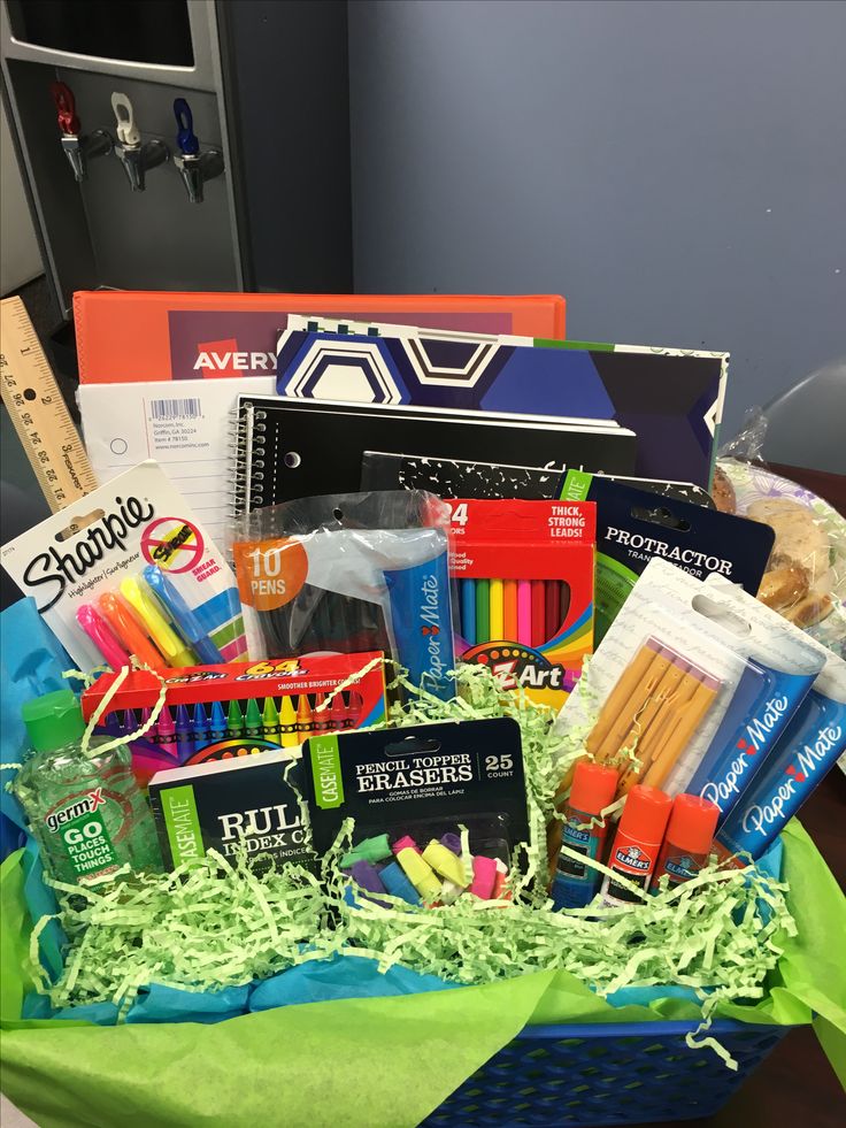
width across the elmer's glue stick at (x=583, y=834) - 2 cm.
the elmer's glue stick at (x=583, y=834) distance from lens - 55 cm.
